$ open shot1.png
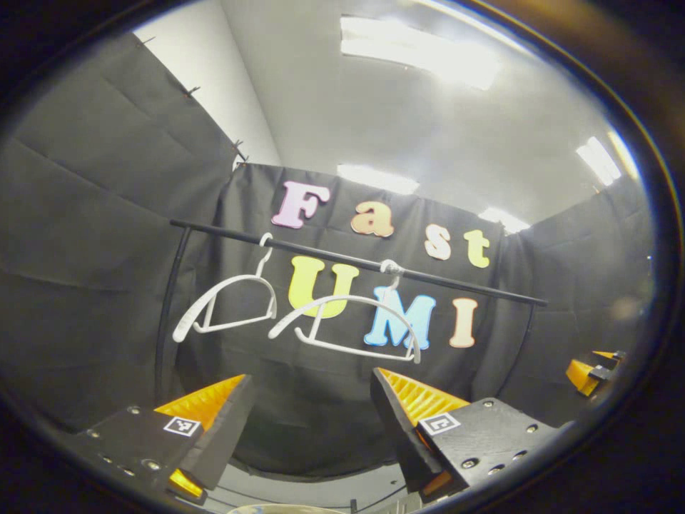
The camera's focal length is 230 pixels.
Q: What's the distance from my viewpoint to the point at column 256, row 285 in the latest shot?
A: 84.7 cm
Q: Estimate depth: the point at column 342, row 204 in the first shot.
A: 105.1 cm
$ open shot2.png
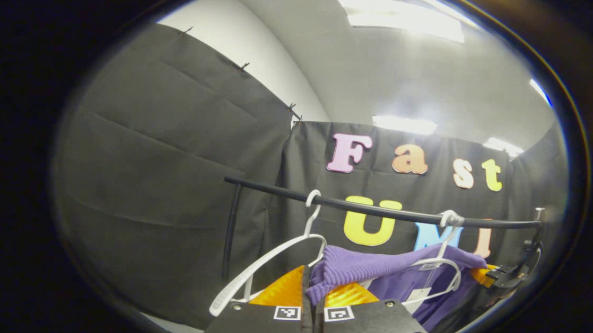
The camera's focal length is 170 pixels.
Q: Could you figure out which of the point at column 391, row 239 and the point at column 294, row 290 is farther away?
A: the point at column 391, row 239
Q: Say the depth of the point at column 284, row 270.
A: 78.9 cm
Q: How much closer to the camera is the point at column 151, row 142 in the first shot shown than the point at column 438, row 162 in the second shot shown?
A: 22.1 cm
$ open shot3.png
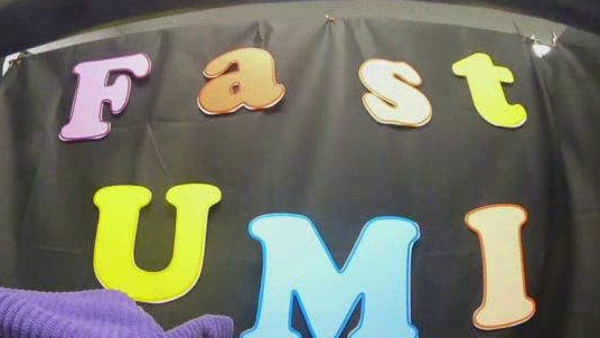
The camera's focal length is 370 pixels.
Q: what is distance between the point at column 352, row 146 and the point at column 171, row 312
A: 55.3 cm
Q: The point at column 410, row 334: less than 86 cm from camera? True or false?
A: true
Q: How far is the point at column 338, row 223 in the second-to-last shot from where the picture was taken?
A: 87.2 cm
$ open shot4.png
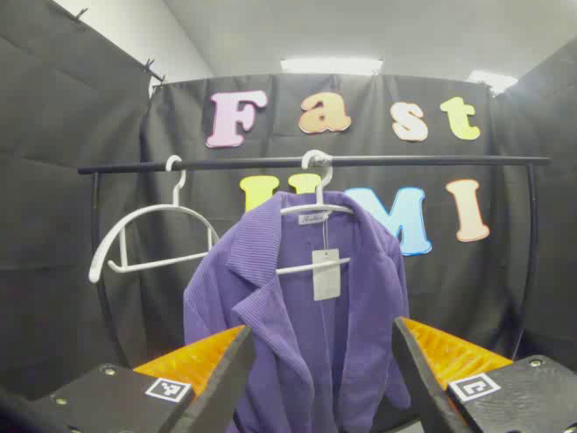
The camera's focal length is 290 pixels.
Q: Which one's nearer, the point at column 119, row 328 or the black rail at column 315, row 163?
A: the black rail at column 315, row 163
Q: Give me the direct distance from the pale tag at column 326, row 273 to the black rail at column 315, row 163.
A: 20.8 cm
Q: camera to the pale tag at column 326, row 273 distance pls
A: 45.5 cm
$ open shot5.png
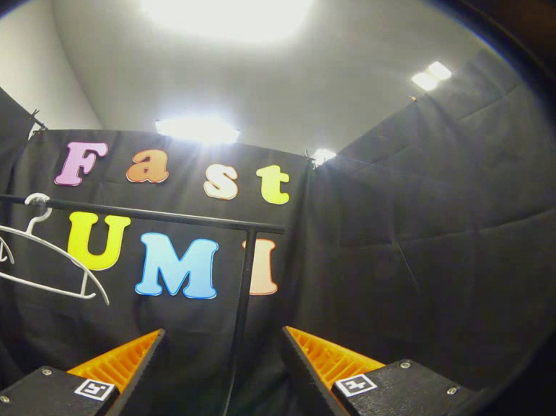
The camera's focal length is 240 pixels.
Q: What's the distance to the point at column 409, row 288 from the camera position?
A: 58.0 cm
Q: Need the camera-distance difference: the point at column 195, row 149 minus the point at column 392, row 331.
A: 66.1 cm
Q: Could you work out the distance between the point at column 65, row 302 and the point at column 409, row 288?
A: 124.1 cm
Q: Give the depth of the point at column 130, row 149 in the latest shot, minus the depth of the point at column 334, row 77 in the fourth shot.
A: -17.9 cm
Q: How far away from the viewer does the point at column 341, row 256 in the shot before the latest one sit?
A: 47.3 cm
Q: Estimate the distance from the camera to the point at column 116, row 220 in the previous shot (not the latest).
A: 96.3 cm
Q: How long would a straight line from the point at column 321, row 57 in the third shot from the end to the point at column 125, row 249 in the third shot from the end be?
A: 74.8 cm
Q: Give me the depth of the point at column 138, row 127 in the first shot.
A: 48.6 cm
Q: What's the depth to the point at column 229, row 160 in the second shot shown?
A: 86.3 cm
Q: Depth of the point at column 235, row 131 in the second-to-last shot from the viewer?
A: 120.1 cm
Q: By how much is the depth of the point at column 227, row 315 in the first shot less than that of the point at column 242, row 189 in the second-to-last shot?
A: 36.8 cm
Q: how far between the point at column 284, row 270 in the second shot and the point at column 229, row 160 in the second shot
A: 76.6 cm
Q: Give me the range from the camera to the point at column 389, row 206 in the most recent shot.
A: 78.4 cm
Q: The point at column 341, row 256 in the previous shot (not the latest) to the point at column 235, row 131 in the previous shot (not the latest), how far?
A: 95.0 cm
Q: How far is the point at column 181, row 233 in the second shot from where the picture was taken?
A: 57.2 cm
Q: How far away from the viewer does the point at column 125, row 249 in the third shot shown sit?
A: 69.4 cm
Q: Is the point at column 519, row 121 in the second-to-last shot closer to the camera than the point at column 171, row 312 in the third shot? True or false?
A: false
